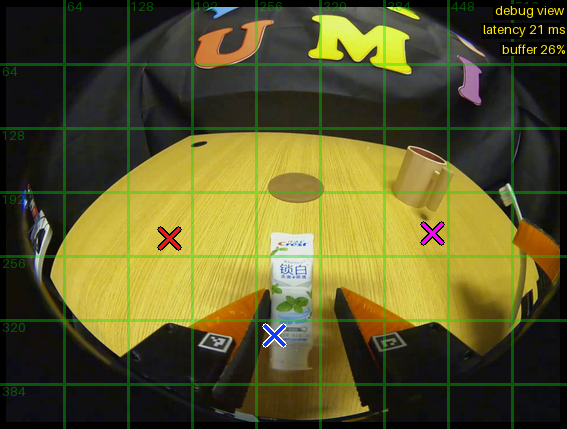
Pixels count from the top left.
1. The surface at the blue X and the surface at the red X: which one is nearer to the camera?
the surface at the blue X
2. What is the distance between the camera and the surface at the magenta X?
roughly 20.9 cm
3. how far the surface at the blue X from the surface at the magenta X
roughly 26.2 cm
